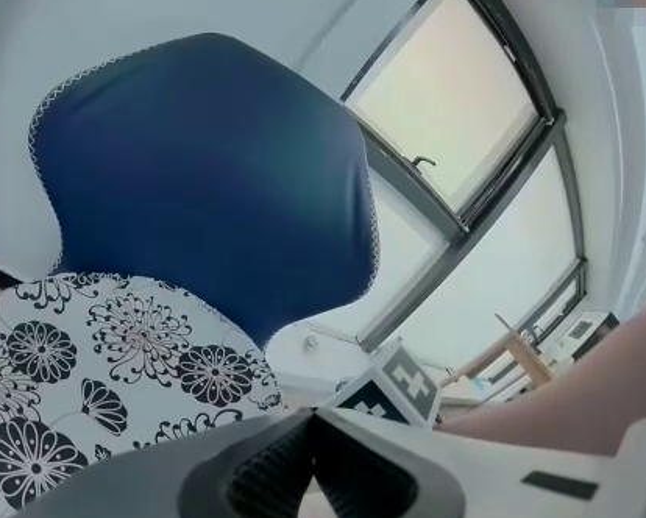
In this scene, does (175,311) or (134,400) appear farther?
(175,311)

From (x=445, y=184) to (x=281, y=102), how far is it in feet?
3.120

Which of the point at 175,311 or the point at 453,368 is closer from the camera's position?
the point at 175,311

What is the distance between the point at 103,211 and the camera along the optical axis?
0.741ft

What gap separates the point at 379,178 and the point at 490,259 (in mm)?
932

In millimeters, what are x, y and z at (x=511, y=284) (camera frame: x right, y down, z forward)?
(1364, 150, 1465)

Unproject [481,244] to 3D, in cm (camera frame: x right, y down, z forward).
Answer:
(86.9, -9.9, 118.1)

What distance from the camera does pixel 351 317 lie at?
1259 millimetres

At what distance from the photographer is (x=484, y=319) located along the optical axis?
159.6cm

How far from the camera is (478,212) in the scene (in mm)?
1041

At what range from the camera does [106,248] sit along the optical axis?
0.812 ft

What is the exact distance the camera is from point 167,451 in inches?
1.96

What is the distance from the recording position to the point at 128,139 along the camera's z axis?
21.0cm

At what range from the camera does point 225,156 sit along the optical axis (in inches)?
10.19

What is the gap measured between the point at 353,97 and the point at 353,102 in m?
0.016

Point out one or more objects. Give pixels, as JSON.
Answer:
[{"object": "cushion", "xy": [60, 376]}]

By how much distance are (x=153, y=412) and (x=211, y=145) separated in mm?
307

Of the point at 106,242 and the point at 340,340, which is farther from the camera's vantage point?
the point at 340,340
